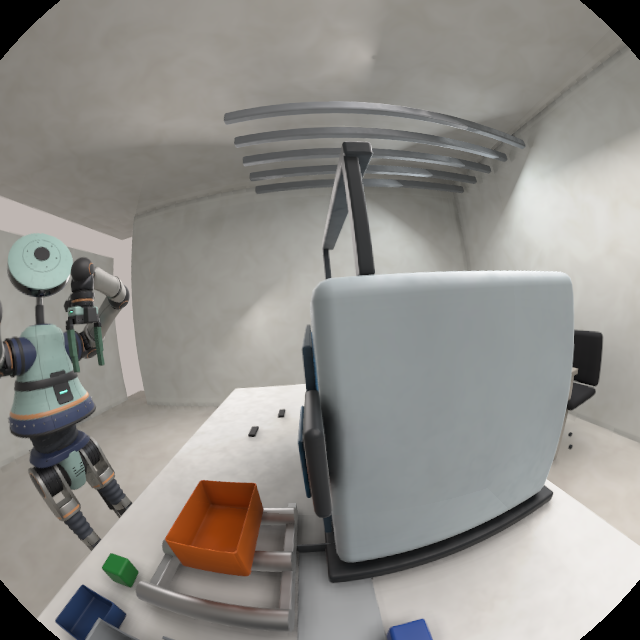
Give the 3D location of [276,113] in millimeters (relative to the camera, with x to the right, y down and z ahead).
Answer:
(-340, -1613, 1450)

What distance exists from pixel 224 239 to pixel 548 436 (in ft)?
12.181

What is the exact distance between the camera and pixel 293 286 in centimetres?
331.0

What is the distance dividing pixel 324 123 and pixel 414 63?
1.127 meters

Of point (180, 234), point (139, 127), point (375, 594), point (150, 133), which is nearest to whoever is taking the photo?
point (375, 594)

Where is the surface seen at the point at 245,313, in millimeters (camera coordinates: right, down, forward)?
(-1019, -89, 3295)

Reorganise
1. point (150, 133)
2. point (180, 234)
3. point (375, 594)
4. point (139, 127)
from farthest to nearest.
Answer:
point (180, 234), point (150, 133), point (139, 127), point (375, 594)

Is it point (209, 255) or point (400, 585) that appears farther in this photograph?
point (209, 255)

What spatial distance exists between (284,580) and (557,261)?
10.001 ft

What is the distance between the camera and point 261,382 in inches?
131.56

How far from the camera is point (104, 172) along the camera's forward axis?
69.84 inches

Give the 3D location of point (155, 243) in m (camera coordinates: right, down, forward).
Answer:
(-2.586, -1.203, 3.184)

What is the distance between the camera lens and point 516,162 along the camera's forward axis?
1841mm

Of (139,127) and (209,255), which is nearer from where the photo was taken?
(139,127)

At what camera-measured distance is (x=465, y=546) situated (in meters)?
0.266

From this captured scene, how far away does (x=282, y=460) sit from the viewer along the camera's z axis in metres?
0.716

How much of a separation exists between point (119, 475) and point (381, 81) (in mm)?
4121

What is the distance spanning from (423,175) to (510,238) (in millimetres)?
1355

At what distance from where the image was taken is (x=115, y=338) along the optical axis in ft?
11.002

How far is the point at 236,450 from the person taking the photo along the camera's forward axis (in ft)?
2.558

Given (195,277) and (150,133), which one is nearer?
(150,133)

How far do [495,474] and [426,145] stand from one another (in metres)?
3.302

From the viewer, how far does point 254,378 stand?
333.5cm
